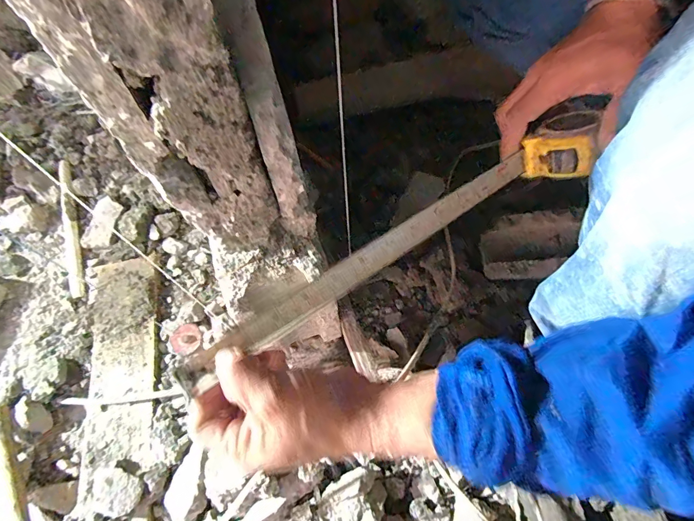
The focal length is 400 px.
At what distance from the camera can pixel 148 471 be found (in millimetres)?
535

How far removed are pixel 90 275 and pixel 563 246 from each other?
29.67 inches

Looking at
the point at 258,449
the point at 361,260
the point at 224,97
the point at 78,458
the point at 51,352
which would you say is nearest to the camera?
the point at 224,97

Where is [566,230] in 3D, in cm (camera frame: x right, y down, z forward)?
(30.0, -4.0, 54.1)

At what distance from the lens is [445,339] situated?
22.42 inches

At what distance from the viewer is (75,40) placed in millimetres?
163

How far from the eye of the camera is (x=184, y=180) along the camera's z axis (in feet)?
0.845

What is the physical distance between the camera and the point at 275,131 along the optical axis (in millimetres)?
239

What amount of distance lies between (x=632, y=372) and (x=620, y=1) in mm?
263

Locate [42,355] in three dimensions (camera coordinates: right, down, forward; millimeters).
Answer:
(-491, 153, 637)

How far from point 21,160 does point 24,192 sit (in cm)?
6.4

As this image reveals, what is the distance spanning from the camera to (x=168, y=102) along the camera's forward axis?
0.188 meters

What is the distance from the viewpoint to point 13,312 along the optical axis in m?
0.668

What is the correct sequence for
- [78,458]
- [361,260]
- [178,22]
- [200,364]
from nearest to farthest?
[178,22]
[200,364]
[361,260]
[78,458]

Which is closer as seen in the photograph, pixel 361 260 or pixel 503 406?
pixel 503 406

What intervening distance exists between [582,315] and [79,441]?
0.686 metres

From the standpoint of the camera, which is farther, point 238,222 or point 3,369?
point 3,369

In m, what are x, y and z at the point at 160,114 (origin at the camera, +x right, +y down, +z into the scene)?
(-0.091, -0.071, 0.192)

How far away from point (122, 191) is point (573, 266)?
2.517 feet

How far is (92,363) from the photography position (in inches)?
24.19

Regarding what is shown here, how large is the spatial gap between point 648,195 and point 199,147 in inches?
8.71

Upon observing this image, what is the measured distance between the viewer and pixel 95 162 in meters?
0.775

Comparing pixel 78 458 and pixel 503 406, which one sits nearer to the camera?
pixel 503 406
